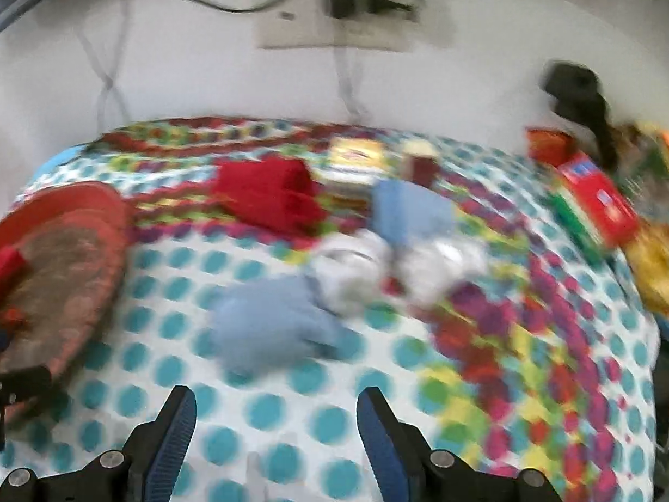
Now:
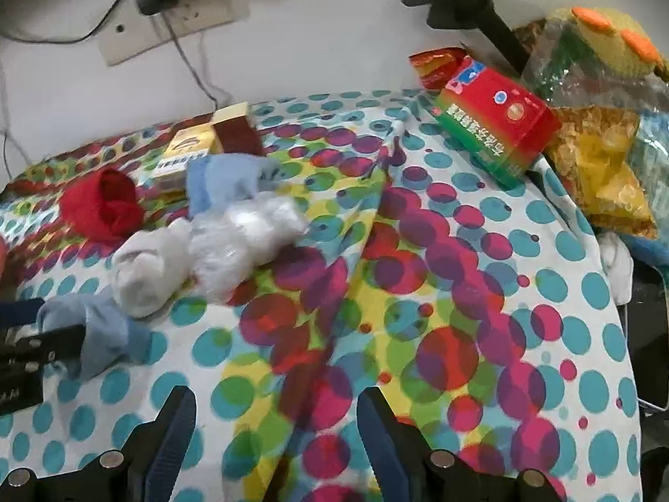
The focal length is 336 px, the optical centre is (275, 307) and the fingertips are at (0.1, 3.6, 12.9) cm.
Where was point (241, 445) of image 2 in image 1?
[451, 435]
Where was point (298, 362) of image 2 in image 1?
[489, 373]
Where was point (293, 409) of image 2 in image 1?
[488, 409]
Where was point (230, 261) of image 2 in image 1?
[436, 285]
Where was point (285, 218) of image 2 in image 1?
[473, 259]
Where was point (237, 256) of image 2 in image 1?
[441, 283]
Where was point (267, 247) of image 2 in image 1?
[459, 279]
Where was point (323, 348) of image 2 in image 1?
[500, 365]
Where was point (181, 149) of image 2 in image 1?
[351, 159]
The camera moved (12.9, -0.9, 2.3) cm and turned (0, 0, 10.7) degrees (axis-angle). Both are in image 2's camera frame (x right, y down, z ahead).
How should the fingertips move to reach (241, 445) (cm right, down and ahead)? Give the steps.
Match in image 1: (451, 435)
Lens distortion: too large to triangulate
Depth by eye ≈ 14.5 cm
Right of the camera ≈ -1.5 cm
Down from the camera ≈ 6.4 cm
Offset = (right, down, depth) − fingertips = (-1.5, 6.4, 14.5) − (0.1, 3.6, 12.9) = (-1.6, 2.8, 1.6) cm
Would closing now pinch that exact spot? no
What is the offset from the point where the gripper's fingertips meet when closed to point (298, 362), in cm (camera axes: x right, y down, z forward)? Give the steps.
Match in image 1: (489, 373)
Lens distortion: too large to triangulate
Depth by eye ≈ 15.5 cm
Right of the camera = (x − centre x) × depth / focal length = (298 − 275) × 15.5 / 336 = 1.1 cm
Down from the camera = (y − centre y) × depth / focal length = (362 − 307) × 15.5 / 336 = 2.5 cm
Offset = (right, down, depth) − fingertips = (1.1, 2.5, 15.5) − (0.1, 3.6, 12.9) = (1.0, -1.1, 2.6) cm
Would closing now pinch that exact spot? no
